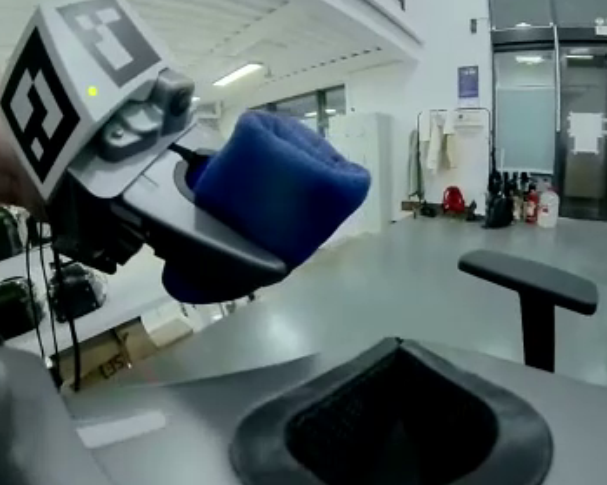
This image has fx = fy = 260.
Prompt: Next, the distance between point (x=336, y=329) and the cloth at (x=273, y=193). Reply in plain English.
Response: 1.61 meters or so.

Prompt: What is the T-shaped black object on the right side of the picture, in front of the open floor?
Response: It looks like a chair's armrest.

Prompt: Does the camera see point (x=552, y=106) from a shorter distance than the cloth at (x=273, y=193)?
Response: No

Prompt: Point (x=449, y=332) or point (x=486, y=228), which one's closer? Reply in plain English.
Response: Point (x=449, y=332) is in front.

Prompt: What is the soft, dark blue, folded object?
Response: It is a folded cloth, probably a towel.

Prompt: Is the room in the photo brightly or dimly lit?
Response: Brightly lit

